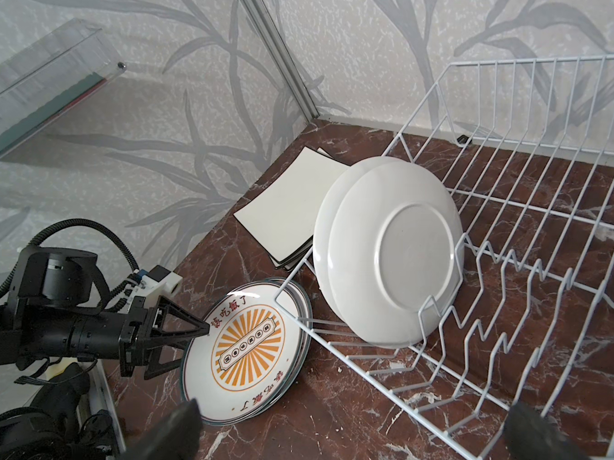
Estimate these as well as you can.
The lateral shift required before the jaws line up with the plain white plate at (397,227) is 54 millimeters right.
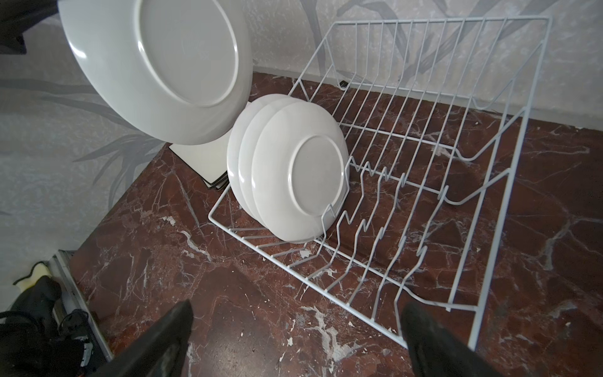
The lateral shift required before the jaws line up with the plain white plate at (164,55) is 125 millimeters left.
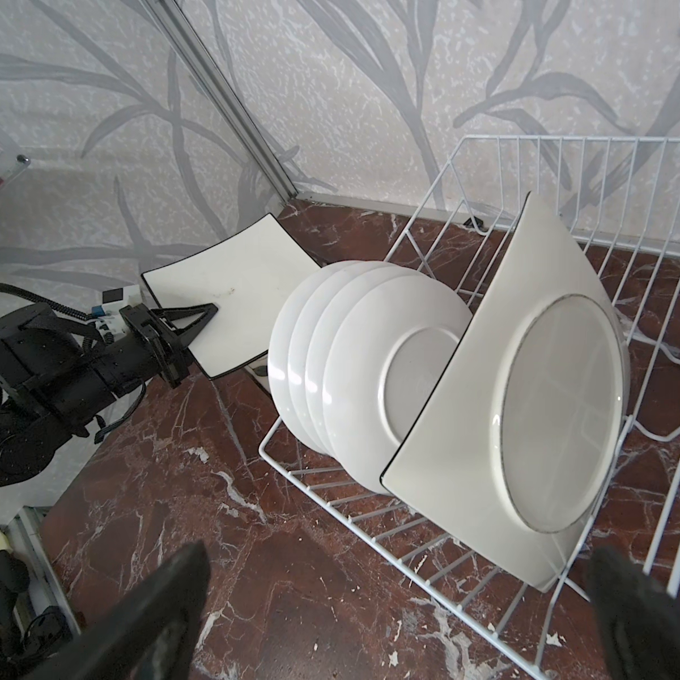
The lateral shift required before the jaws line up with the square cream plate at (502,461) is 68 millimeters right.
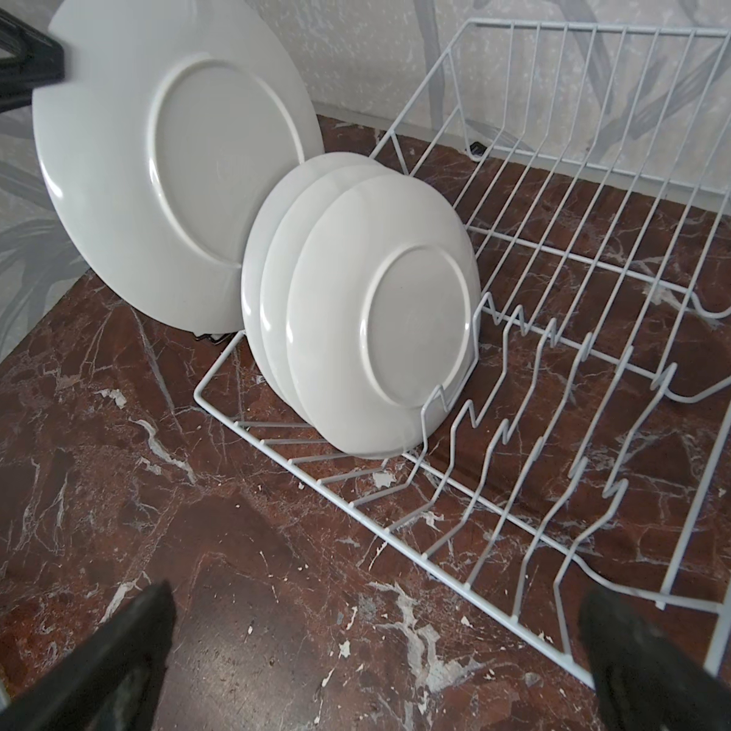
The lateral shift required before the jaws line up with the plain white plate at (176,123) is 105 millimeters left.
